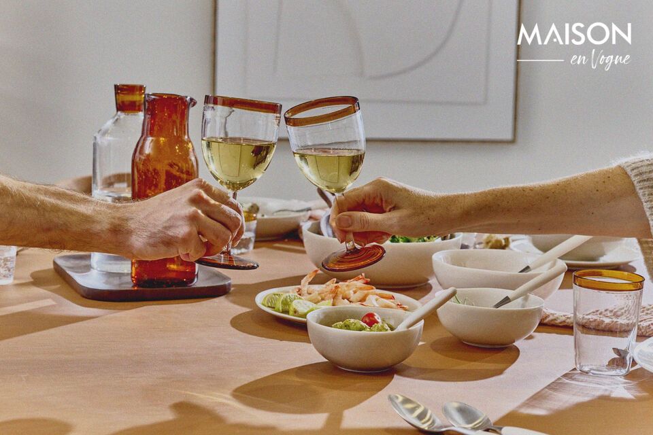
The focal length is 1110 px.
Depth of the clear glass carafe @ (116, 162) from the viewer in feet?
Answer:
It's 5.2 ft away.
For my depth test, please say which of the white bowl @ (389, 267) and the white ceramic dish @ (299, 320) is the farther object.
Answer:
The white bowl is more distant.
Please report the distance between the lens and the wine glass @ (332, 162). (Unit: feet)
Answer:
Estimated at 4.1 ft.
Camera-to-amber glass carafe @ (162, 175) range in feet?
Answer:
4.7 ft or so.
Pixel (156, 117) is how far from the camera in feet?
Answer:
Its depth is about 4.7 ft.
